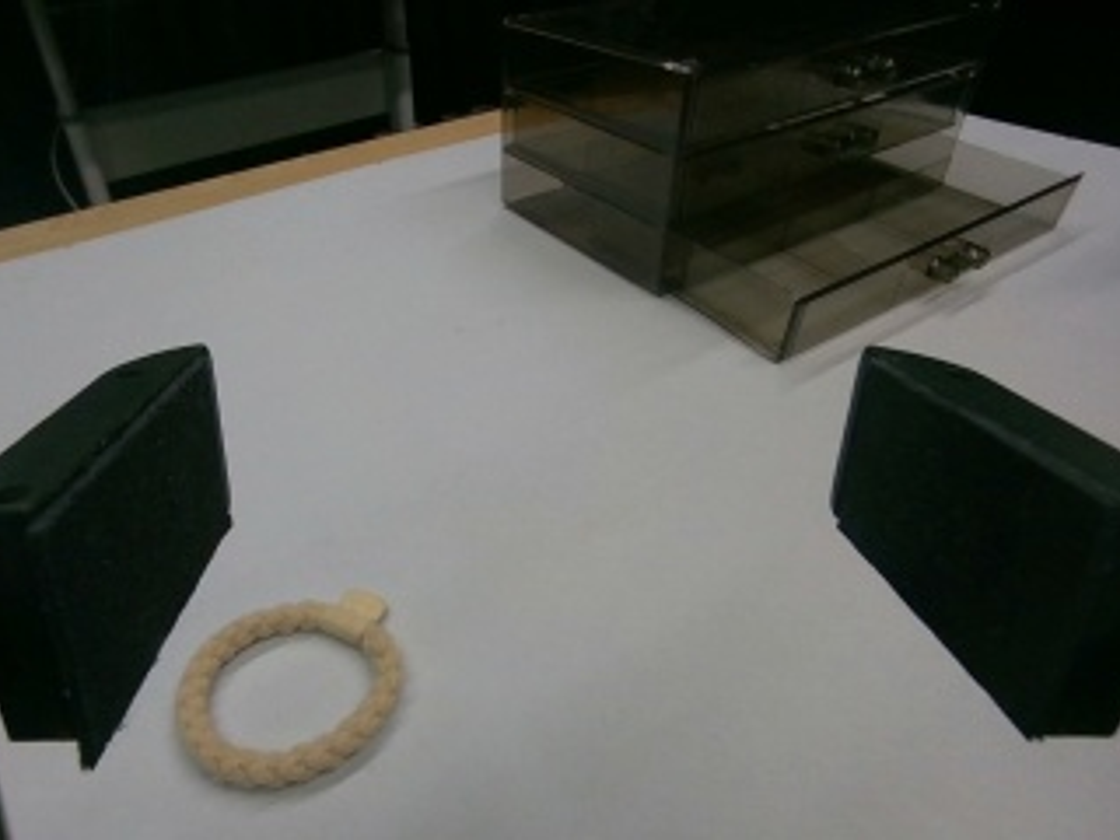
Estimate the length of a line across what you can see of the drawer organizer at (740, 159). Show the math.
Physical size ≈ 29.7 cm
Opposite edges: (505, 180), (1076, 180)
Size in the image = 1076 - 505 = 571 px
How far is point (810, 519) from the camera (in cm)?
25.5
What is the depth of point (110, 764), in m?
0.20
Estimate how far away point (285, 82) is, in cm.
182.2
